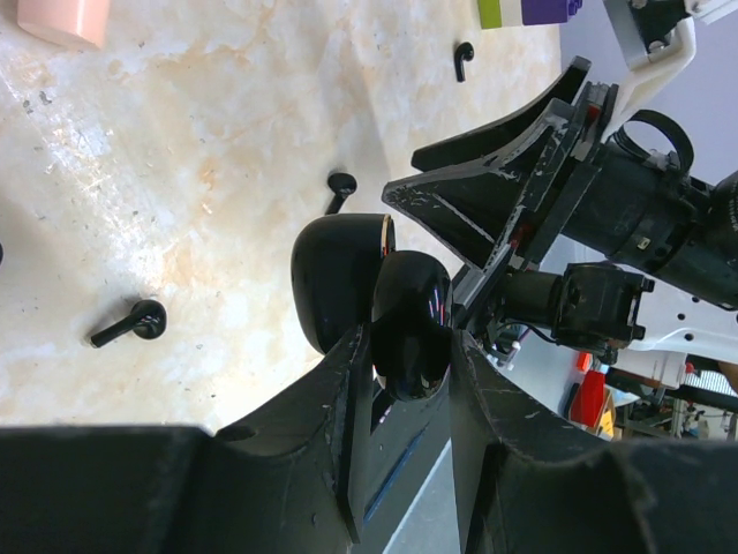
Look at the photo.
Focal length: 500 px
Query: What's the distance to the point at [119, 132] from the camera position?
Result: 21.8 cm
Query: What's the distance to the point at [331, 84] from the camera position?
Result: 31.0 cm
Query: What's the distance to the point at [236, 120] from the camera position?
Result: 26.2 cm
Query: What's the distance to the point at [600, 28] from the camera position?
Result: 61.9 cm
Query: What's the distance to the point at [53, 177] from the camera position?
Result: 20.3 cm
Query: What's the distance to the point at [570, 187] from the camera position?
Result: 23.7 cm
